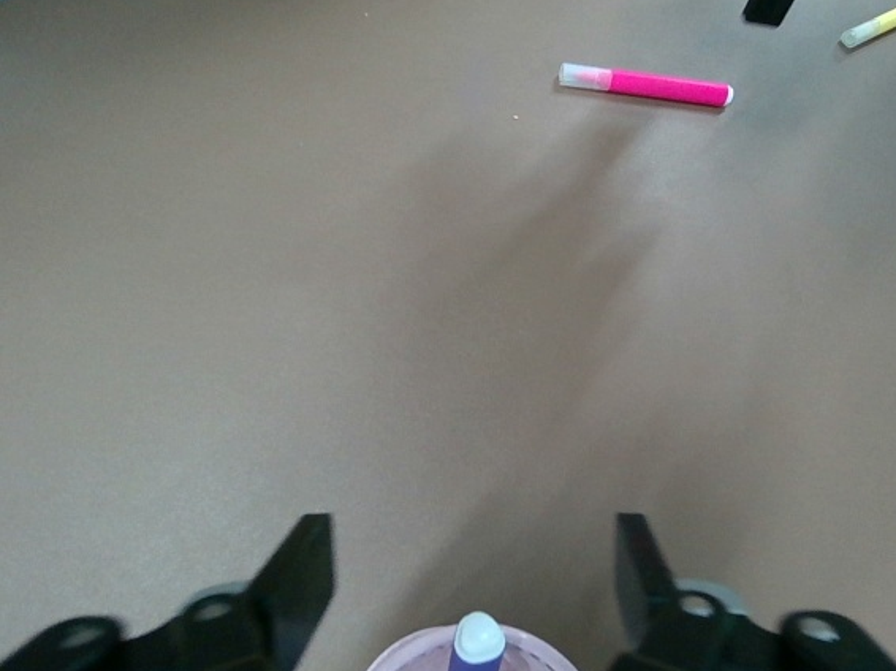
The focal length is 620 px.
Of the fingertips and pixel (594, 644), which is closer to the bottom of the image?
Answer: Pixel (594, 644) is nearer the bottom of the image than the fingertips.
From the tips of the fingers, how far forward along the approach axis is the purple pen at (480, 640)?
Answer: About 2.0 cm along the axis.
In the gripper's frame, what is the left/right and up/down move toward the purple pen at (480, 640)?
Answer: It's 0.1 cm to the right and 4.3 cm down in the gripper's frame.
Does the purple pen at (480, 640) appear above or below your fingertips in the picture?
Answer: In the picture, the purple pen at (480, 640) is below the fingertips.
